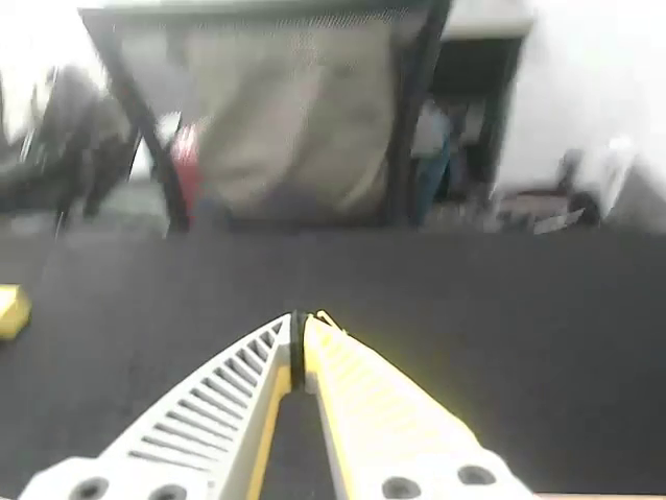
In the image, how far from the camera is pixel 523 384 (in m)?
0.403

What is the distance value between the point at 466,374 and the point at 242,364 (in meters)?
0.347

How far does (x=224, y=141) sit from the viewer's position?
2.133ft

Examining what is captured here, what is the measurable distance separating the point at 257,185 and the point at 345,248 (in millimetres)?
197

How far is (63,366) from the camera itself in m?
0.443

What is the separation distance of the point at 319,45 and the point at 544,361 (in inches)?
16.69

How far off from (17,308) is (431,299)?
430 millimetres

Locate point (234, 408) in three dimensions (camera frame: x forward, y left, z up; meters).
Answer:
(0.090, 0.019, -0.030)

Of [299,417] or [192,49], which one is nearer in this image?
[299,417]

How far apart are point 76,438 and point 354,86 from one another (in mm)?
485

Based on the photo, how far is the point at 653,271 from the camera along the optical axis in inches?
20.00

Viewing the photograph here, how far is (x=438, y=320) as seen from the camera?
46.6 centimetres

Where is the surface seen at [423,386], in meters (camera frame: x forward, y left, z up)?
(0.405, -0.076, -0.115)

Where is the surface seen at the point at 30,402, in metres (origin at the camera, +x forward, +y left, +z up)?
(0.411, 0.264, -0.133)

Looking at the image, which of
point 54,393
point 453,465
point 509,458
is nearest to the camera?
point 453,465

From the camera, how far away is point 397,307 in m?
0.484

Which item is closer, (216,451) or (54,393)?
(216,451)

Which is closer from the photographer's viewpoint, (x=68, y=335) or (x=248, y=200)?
(x=68, y=335)

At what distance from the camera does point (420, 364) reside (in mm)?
425

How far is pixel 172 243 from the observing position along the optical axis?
60.0 centimetres

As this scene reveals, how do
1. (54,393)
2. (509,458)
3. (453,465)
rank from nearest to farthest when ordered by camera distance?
(453,465) → (509,458) → (54,393)

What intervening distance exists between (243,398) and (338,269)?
448 mm

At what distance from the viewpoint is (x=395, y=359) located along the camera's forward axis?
1.412 feet
